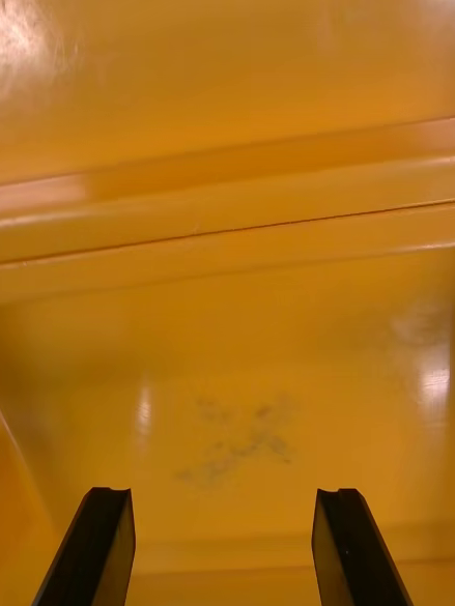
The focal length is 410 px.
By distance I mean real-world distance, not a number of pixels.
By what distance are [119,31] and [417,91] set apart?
12.5cm

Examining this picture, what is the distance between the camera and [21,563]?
256mm

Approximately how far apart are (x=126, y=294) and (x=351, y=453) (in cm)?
17.0

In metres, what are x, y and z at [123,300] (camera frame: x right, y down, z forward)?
(-0.054, -0.001, 0.215)

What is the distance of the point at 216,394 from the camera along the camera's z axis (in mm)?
239

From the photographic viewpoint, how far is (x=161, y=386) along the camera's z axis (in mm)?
238

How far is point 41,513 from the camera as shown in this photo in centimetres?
28.4

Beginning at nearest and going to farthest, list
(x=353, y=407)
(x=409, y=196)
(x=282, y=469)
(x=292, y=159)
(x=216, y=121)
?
1. (x=409, y=196)
2. (x=292, y=159)
3. (x=216, y=121)
4. (x=353, y=407)
5. (x=282, y=469)

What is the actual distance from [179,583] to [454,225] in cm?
32.1

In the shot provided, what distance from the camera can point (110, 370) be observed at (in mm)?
234

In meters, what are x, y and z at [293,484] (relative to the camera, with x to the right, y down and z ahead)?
(0.044, 0.120, 0.270)

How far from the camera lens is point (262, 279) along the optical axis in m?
0.208

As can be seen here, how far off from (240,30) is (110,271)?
0.111 m

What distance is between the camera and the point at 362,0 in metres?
0.157

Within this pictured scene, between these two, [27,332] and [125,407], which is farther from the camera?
[125,407]

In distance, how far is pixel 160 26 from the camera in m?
0.161

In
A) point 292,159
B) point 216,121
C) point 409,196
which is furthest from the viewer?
point 216,121

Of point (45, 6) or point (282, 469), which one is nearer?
point (45, 6)

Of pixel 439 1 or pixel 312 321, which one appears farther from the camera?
pixel 312 321

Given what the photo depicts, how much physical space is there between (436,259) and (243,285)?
0.319 ft

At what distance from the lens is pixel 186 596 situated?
0.303 metres

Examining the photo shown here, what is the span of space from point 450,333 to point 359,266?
0.066 metres

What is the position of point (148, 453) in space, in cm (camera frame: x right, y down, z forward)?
(-5.0, 9.6, 26.1)
